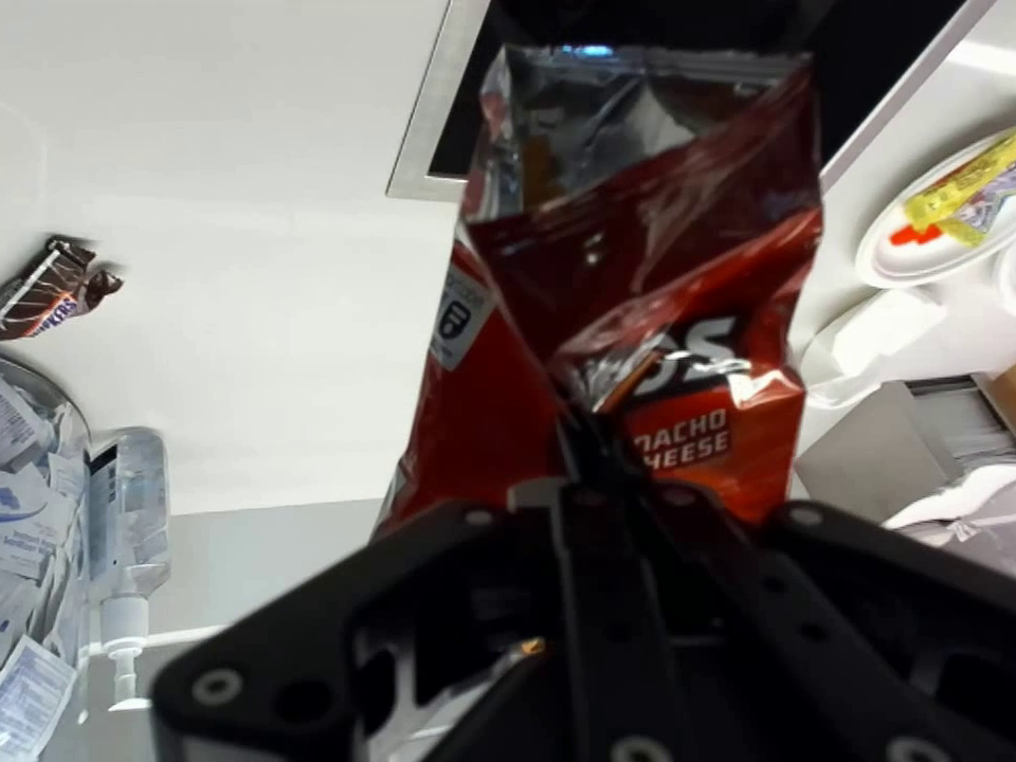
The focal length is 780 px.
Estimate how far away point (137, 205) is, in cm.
37.8
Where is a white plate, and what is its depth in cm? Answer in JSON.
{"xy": [914, 262], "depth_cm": 56.9}
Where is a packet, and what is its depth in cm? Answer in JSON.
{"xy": [641, 225], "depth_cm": 14.4}
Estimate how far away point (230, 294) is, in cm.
44.6
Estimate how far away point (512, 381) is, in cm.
15.5
